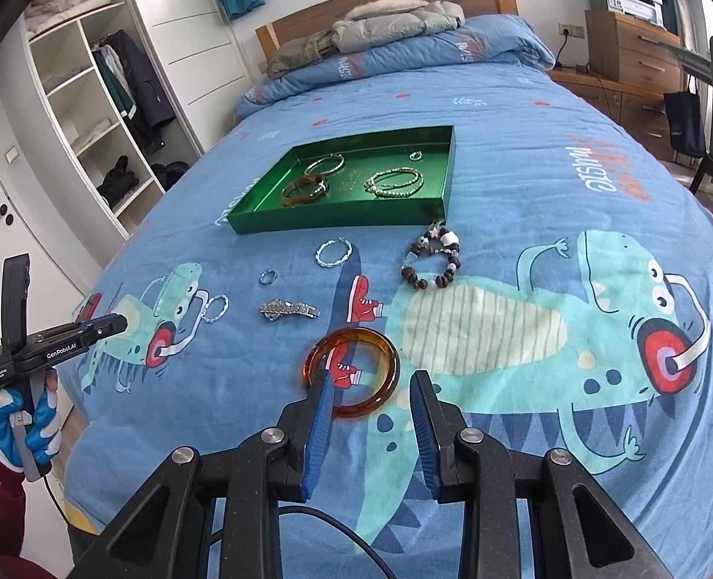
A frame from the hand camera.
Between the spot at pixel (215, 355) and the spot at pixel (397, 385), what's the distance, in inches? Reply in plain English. Between the spot at pixel (215, 355) and the spot at pixel (397, 385), the distance is 7.8 inches.
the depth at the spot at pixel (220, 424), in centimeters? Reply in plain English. The spot at pixel (220, 424) appears at a camera distance of 24.0 centimeters.
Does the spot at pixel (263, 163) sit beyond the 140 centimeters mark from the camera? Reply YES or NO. NO
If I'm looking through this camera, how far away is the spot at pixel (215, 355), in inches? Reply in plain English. The spot at pixel (215, 355) appears at a camera distance of 11.5 inches.
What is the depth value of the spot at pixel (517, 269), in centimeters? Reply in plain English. From the lens, the spot at pixel (517, 269) is about 23.9 centimeters away.
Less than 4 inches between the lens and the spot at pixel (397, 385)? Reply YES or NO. NO
